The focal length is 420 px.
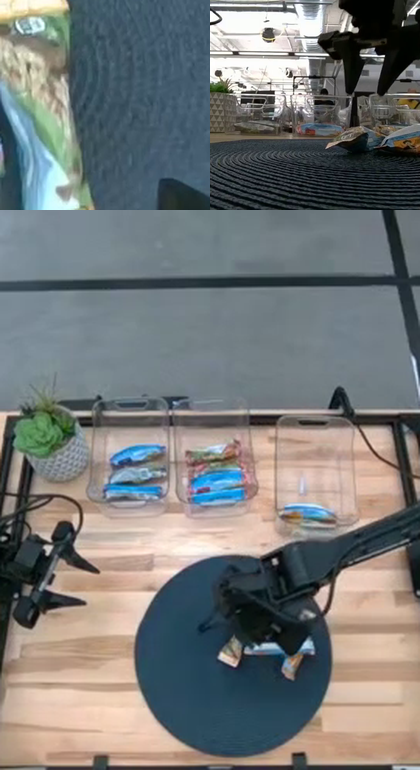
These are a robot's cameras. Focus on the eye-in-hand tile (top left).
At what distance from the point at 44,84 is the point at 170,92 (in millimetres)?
66

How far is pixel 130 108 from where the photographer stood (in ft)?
0.62

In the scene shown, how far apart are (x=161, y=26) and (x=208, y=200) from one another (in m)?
0.11

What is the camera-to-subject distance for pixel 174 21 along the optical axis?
0.19 metres

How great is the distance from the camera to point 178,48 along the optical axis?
0.638 feet

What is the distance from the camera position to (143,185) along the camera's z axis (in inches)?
7.45

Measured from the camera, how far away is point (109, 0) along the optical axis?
0.610 ft

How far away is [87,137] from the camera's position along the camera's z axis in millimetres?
183

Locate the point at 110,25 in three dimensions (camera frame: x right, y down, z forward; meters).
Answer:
(0.002, -0.034, 0.186)

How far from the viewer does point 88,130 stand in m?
0.18

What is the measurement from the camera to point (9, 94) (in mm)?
150

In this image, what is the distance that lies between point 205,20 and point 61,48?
0.242ft

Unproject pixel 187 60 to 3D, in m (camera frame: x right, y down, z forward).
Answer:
(0.035, -0.020, 0.196)

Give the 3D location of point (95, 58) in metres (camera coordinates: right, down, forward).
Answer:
(-0.005, -0.020, 0.184)

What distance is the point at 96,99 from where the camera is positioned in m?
0.18
